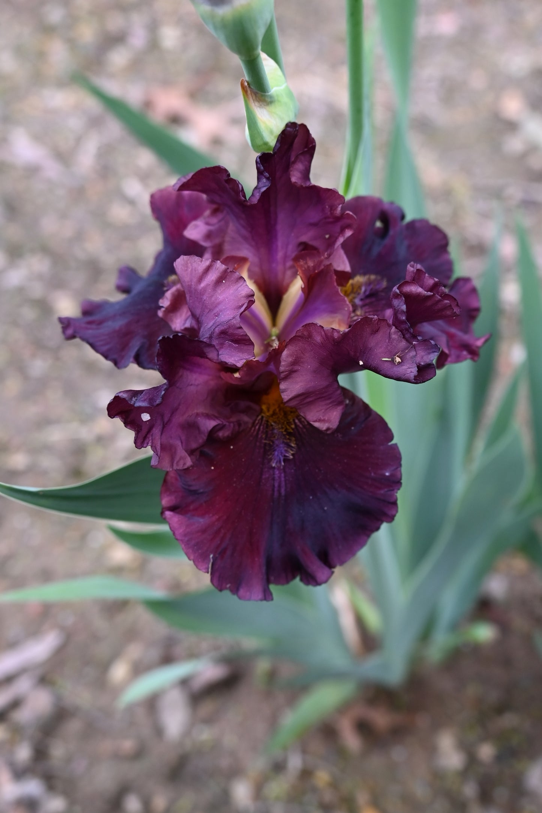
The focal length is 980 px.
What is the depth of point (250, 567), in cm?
31.6
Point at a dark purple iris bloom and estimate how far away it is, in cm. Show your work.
Pixel: (278, 364)
Edge pixels: (245, 598), (307, 130)
Apparent span = √((307 - 245)² + (598 - 130)²) = 472 px
Real span ≈ 15.3 cm
Distance from the camera = focal length · real span / apparent span = 980 · 15.3 / 472 = 31.8 cm
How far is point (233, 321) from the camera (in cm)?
30.9
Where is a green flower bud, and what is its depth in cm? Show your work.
Pixel: (268, 108)
Edge pixels: (261, 151), (275, 62)
Apparent span = √((275 - 261)² + (151 - 62)²) = 90 px
Real span ≈ 2.9 cm
Distance from the camera = focal length · real span / apparent span = 980 · 2.9 / 90 = 31.6 cm
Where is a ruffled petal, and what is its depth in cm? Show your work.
Pixel: (284, 501)
Edge pixels: (179, 540), (399, 457)
Apparent span = √((399 - 179)² + (540 - 457)²) = 235 px
Real span ≈ 7.5 cm
Distance from the camera = focal length · real span / apparent span = 980 · 7.5 / 235 = 31.3 cm
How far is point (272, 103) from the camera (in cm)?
31.1
